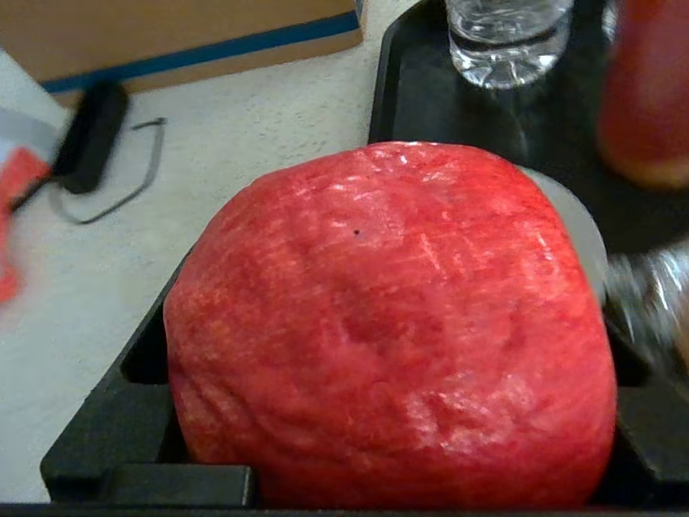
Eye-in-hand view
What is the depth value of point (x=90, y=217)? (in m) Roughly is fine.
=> 0.32 metres.
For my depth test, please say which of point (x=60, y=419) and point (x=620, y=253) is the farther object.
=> Point (x=60, y=419).
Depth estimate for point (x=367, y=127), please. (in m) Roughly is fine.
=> 0.29 metres.
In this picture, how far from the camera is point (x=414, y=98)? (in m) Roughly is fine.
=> 0.29 metres.
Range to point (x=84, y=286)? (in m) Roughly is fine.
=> 0.30 metres.
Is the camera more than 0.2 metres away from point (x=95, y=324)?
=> Yes.
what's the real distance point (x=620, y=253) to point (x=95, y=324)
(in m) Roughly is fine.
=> 0.29 metres.
